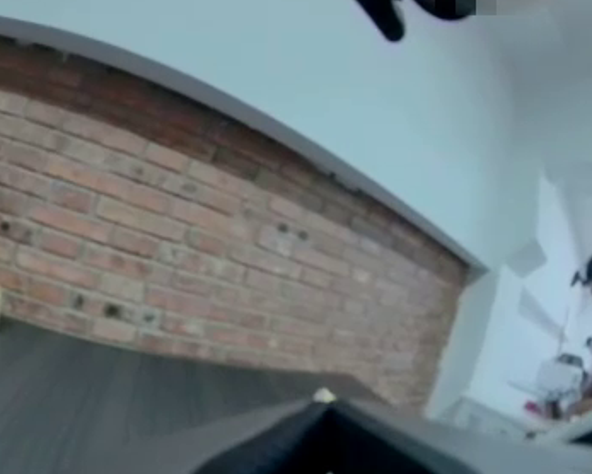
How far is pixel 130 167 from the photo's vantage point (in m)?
0.563

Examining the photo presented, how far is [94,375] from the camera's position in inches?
14.65

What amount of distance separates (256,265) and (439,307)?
911 millimetres

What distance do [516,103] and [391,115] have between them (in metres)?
1.361

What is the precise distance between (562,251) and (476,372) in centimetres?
232.3

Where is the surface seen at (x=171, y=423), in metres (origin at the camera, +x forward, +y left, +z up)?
(0.329, 0.207, -0.289)

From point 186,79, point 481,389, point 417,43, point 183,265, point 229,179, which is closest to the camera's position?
point 186,79

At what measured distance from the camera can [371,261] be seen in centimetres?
87.7

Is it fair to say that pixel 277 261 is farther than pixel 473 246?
No

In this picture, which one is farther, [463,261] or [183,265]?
[463,261]

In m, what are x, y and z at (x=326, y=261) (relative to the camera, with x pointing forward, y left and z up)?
(0.795, -0.095, -0.077)

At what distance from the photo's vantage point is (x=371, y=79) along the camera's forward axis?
2.371 ft

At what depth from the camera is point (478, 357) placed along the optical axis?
0.964 m

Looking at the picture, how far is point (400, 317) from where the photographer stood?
0.946 metres

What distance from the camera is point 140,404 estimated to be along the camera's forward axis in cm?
34.6

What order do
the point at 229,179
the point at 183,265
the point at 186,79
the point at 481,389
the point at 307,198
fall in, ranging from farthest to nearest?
the point at 481,389
the point at 307,198
the point at 229,179
the point at 183,265
the point at 186,79

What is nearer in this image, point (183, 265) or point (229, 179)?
point (183, 265)

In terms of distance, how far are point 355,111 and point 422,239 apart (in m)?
0.603

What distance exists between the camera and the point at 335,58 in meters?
0.665

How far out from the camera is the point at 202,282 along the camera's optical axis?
630 mm

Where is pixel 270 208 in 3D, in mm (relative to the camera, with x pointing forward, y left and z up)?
(717, 71, 78)

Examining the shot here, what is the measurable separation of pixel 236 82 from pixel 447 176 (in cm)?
80.0

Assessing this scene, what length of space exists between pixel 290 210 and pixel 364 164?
0.245 m
